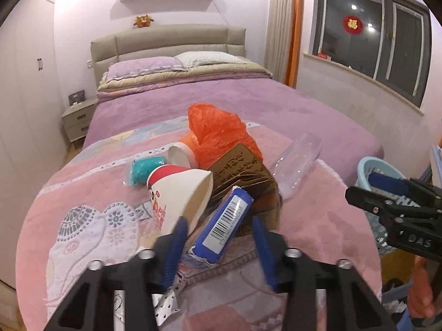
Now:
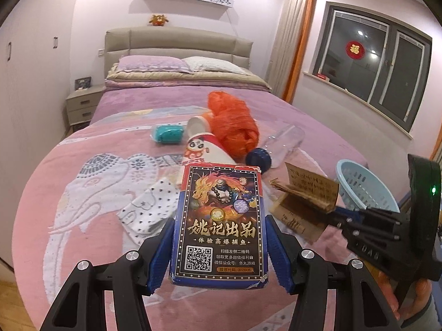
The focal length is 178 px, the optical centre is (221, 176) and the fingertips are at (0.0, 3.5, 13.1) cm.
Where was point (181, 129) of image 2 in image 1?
[161, 162]
